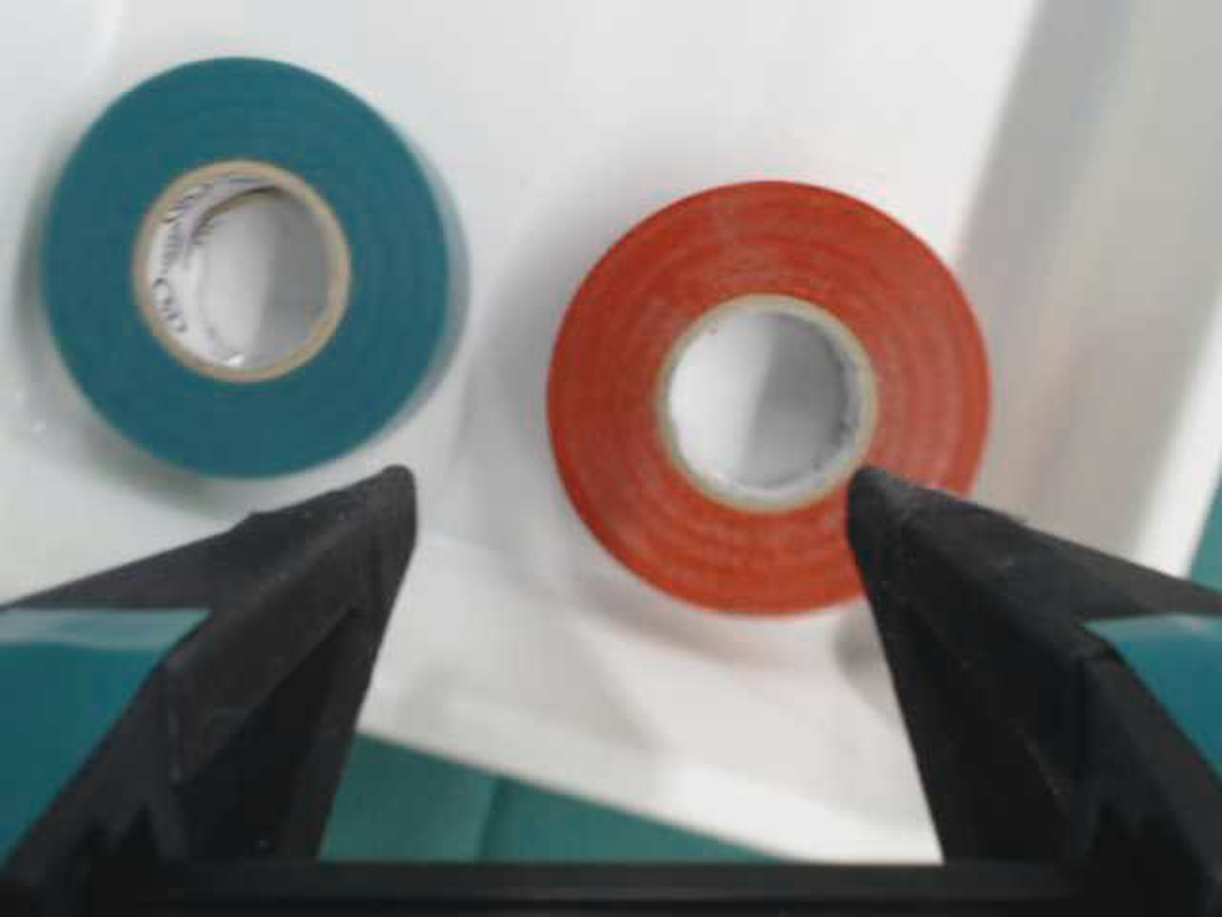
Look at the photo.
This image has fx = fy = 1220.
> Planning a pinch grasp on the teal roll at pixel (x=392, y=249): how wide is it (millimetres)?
Probably around 72 millimetres.
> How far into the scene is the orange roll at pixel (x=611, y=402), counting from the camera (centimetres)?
Somewhere near 20.2 centimetres.
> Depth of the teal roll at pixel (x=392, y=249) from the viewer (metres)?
0.205 metres, roughly.
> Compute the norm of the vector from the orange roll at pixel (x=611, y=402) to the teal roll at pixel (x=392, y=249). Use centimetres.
About 4.5 centimetres, straight-line.
